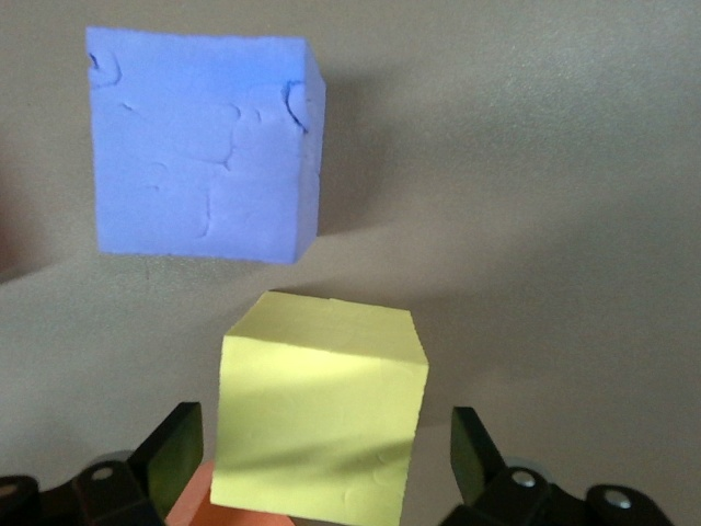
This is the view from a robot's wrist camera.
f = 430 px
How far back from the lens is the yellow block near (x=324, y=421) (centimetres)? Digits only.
13.3
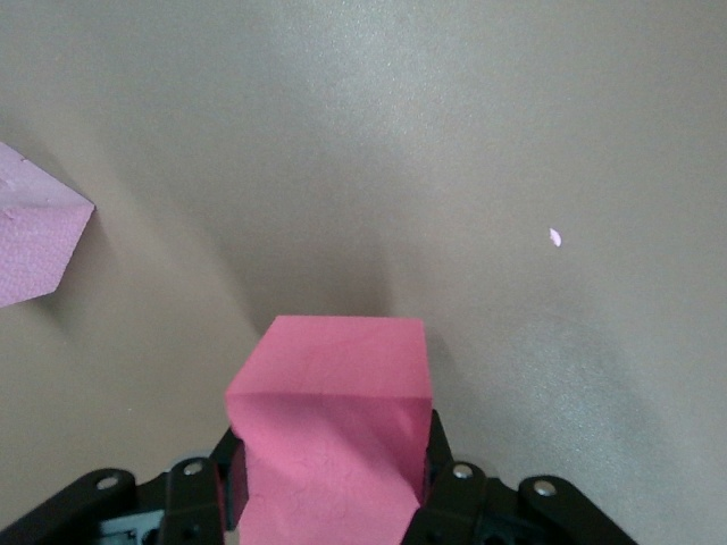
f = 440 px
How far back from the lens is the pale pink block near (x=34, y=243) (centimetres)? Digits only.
21.1
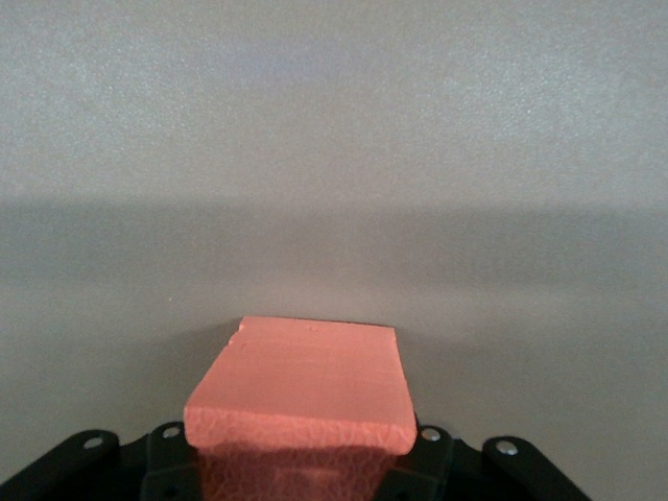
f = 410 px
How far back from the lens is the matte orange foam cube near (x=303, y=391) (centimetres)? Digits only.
11.2
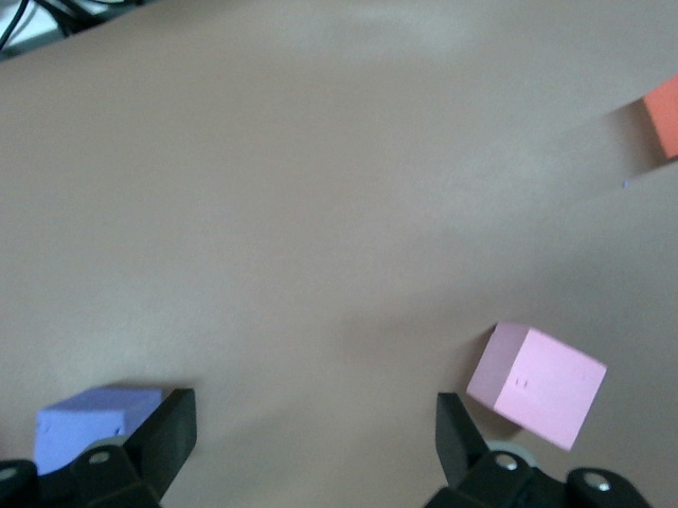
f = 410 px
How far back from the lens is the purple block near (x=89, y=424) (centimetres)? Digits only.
27.7
